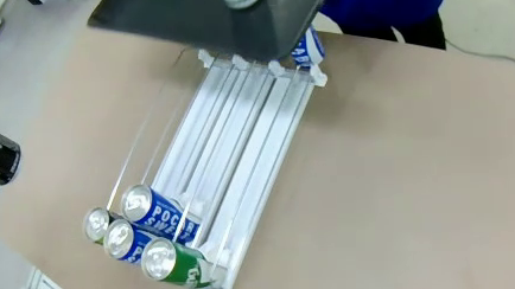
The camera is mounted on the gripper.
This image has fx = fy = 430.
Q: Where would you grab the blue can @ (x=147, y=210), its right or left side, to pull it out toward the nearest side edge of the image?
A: Left
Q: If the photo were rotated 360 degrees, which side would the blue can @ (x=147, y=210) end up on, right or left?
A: Left
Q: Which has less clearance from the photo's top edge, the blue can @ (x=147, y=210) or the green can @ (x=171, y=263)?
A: The blue can
